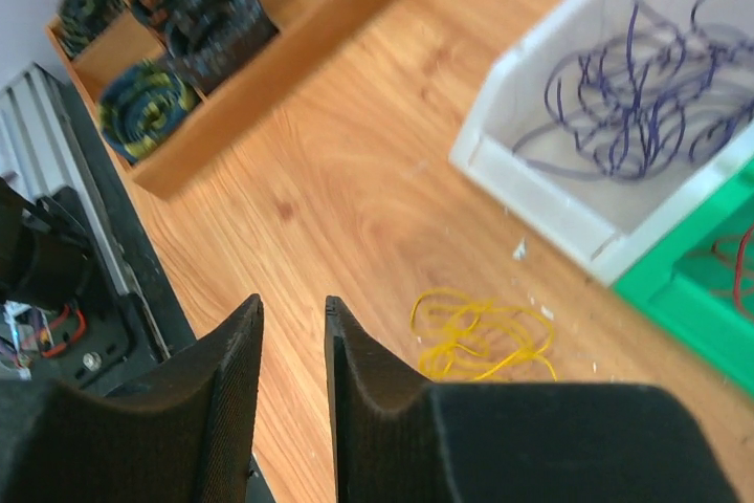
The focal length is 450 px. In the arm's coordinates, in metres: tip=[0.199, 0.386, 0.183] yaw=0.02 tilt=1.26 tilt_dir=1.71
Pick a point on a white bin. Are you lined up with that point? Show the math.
White bin: pixel (562, 209)
Where the gripper would land if lowered vertically: (388, 366)
Error right in the image ≈ 0.110 m
Error up in the image ≈ 0.076 m
Image right, in the arm's axes = (cos(yaw), sin(yaw)) = (cos(0.02), sin(0.02)) = (1.000, 0.020)
Image up, in the arm's axes = (-sin(yaw), cos(yaw)) = (-0.020, 1.000)
Move = error right × image right + error up × image up = 0.110 × (1.000, 0.020) + 0.076 × (-0.020, 1.000) = (0.108, 0.078) m
New position = tip + move = (0.199, 0.386) + (0.108, 0.078) = (0.307, 0.464) m
Distance to move = √(0.108² + 0.078²) = 0.133 m
Lined up (within 0.02 m)? 0.133 ≥ 0.02, so no
